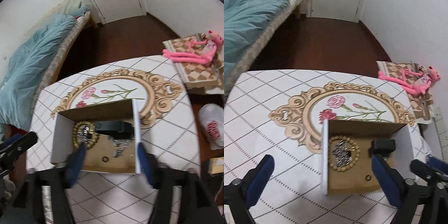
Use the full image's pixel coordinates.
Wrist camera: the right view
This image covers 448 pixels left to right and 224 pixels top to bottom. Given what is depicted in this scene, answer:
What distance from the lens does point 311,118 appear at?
0.276m

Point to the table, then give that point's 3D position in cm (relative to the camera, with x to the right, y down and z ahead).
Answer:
[272, 112], at (-14.6, -0.1, 26.4)

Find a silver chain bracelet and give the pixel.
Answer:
[341,154]

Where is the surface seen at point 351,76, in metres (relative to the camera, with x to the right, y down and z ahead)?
(0.048, -0.108, 0.371)

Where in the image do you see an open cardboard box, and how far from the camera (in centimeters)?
(349, 182), 22.1 centimeters

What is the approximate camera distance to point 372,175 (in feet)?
0.775

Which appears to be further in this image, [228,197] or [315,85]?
[315,85]

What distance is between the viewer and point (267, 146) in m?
0.223

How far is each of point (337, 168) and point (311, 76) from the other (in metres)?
0.251

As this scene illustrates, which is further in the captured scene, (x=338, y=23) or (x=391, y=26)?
(x=338, y=23)

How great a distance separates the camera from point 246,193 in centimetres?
5.3

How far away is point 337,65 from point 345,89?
831mm

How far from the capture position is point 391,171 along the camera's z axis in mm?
84

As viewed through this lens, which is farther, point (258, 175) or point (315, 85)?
point (315, 85)

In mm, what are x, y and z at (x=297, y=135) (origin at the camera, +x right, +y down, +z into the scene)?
(-80, 49, 250)

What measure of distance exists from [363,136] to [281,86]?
0.241 metres

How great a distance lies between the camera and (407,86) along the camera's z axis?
2.514ft

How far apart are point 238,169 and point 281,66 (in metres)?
0.974

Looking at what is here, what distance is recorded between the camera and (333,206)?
0.191 meters

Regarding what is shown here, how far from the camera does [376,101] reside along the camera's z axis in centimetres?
34.2
